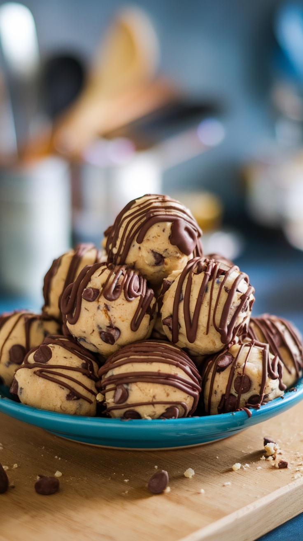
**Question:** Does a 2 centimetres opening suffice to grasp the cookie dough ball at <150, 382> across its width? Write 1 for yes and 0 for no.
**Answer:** 0

